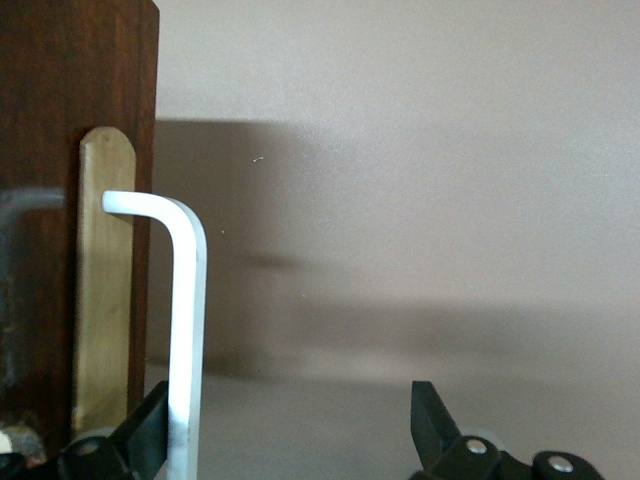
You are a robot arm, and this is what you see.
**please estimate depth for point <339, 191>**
26.0 centimeters.

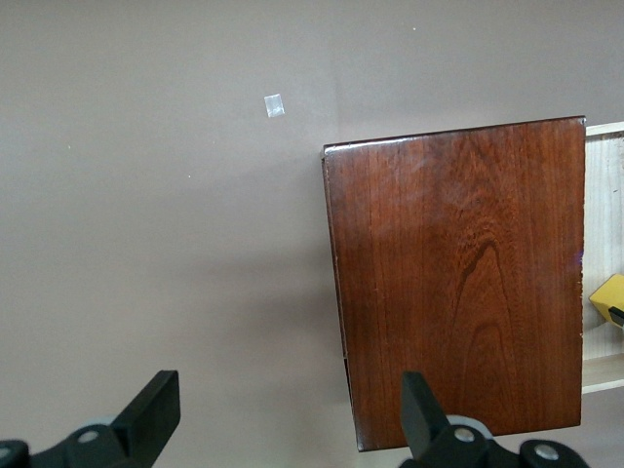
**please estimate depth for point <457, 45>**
54.5 centimeters.

